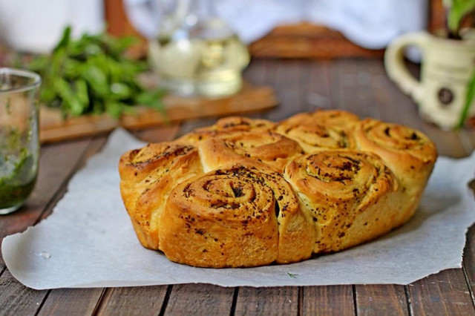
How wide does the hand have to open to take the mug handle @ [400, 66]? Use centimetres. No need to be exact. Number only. 4
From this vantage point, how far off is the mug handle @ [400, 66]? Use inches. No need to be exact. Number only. 42
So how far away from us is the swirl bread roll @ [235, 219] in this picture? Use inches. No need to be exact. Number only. 29
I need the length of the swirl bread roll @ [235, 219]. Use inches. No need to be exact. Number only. 4
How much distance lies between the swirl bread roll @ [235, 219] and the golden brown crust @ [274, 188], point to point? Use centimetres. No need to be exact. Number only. 4
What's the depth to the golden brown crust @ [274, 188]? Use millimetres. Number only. 751
